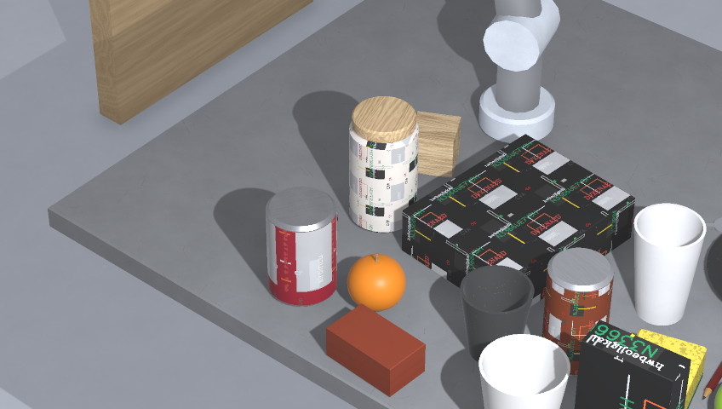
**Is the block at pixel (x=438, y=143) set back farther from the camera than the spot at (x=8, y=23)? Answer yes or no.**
No.

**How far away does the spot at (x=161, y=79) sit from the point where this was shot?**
Approximately 3.79 m.

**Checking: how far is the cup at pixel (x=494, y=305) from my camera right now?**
Approximately 2.08 m.

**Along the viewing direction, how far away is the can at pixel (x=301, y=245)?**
Approximately 2.07 m.

